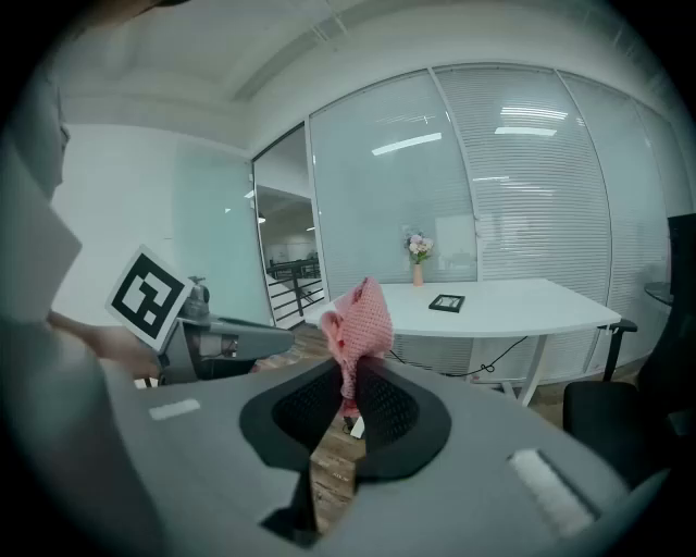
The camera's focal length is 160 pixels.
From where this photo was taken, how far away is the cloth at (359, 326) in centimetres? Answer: 10.1 cm
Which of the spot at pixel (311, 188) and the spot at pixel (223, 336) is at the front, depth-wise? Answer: the spot at pixel (223, 336)
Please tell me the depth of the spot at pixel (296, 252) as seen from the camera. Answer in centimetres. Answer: 191.8 cm
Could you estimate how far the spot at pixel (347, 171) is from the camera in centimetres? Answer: 107.6 cm
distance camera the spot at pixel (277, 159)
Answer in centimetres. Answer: 151.8 cm
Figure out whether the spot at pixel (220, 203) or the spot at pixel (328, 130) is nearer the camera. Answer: the spot at pixel (328, 130)
